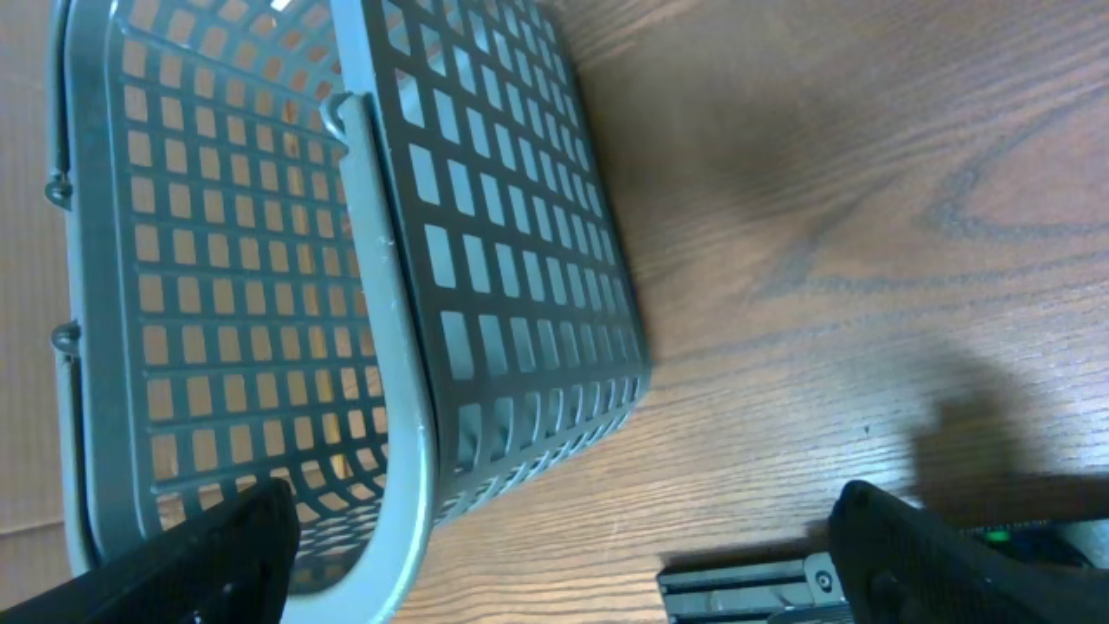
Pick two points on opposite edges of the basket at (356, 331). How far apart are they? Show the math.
Actual size ≈ 31.2 cm
Edge pixels: (75, 311), (635, 311)
Size in pixels = 635 - 75 = 560 px
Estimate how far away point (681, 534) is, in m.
0.399
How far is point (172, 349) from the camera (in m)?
0.303
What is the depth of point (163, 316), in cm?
30.4
